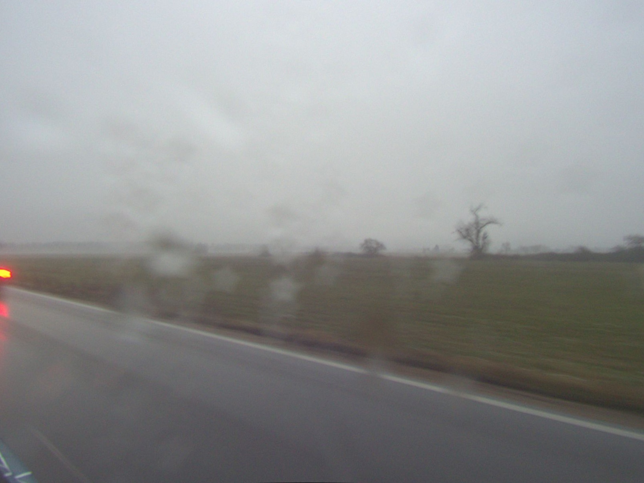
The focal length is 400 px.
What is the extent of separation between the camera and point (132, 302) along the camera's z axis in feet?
48.8

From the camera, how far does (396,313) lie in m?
17.6

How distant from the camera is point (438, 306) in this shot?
759 inches

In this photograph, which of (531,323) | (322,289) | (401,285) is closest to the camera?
(531,323)

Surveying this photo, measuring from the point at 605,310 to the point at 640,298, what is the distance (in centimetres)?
774

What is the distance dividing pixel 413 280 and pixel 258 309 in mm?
21464

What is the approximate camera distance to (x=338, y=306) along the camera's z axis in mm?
19242

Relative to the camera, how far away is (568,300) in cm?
2226

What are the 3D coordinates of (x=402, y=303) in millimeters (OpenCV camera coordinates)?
(3990, 3000, 20158)

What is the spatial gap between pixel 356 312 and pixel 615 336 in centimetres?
907

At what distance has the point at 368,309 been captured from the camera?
18.3 metres

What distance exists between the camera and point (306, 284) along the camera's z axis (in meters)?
32.7

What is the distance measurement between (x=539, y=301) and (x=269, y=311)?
14482 millimetres

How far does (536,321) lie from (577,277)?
2863cm

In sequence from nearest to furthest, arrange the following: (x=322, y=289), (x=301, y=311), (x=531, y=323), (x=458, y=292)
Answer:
(x=531, y=323) → (x=301, y=311) → (x=458, y=292) → (x=322, y=289)

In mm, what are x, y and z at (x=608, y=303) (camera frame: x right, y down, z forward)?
(14500, 3048, 20839)

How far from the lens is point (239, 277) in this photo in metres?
41.5

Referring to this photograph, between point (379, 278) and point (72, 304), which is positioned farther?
point (379, 278)

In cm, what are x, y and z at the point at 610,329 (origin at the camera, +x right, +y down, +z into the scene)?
(948, 282, 1353)

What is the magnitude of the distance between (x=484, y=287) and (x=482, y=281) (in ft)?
19.3

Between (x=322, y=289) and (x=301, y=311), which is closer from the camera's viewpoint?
(x=301, y=311)

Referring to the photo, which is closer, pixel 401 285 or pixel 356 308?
pixel 356 308

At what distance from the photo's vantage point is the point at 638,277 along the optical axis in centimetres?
4021
